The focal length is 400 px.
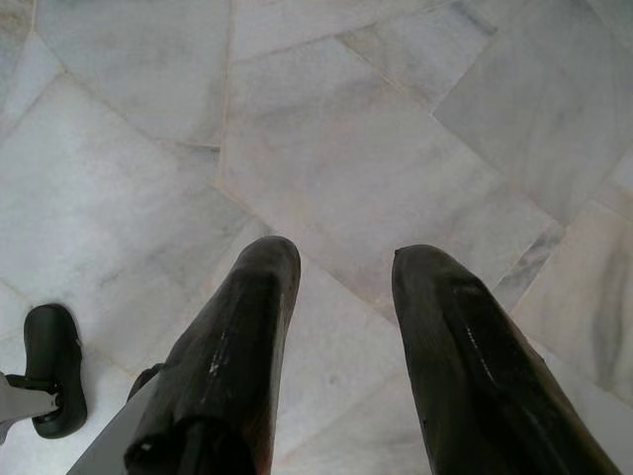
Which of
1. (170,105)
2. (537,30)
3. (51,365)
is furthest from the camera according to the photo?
(537,30)

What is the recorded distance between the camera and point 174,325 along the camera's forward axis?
25.36 inches

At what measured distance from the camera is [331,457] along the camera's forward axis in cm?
66.0

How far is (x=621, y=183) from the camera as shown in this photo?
742 millimetres

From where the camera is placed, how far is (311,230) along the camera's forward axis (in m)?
0.677

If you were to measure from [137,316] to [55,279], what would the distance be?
5.60 inches

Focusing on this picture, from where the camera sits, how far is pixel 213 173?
664 millimetres

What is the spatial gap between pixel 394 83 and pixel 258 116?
25.2 cm

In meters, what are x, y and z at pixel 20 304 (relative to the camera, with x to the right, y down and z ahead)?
(-0.468, 0.105, 0.622)

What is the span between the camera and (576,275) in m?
0.718

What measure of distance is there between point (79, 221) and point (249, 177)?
28.4cm

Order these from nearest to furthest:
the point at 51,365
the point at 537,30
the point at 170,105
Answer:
the point at 51,365, the point at 170,105, the point at 537,30

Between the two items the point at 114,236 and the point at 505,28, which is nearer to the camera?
the point at 114,236

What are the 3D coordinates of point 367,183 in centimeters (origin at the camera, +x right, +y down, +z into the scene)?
(9.1, -9.4, 69.3)

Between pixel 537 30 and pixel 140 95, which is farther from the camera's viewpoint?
pixel 537 30

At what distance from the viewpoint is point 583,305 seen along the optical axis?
2.348ft

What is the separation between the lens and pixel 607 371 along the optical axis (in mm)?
712

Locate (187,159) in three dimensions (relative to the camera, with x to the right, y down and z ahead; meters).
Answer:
(-0.215, -0.130, 0.661)

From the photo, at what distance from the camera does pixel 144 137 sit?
0.656 meters

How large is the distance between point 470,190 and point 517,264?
15.9 centimetres

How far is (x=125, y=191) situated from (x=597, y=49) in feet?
3.108

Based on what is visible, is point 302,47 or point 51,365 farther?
point 302,47

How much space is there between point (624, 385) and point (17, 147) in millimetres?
1127
